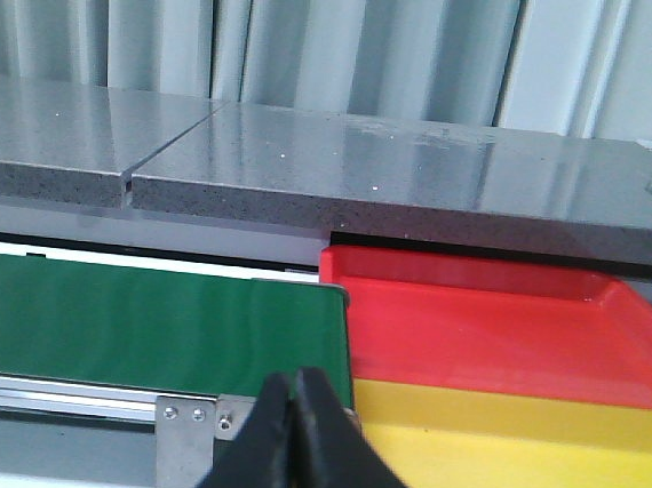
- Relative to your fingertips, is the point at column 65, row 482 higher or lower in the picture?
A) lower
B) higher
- A) lower
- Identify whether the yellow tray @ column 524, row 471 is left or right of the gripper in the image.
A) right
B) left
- A) right
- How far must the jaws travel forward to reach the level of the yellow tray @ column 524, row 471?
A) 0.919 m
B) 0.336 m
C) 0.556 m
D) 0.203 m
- D) 0.203 m
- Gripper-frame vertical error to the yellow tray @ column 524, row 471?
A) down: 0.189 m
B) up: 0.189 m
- A) down: 0.189 m
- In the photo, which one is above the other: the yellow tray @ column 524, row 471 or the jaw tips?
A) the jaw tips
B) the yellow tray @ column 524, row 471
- A) the jaw tips
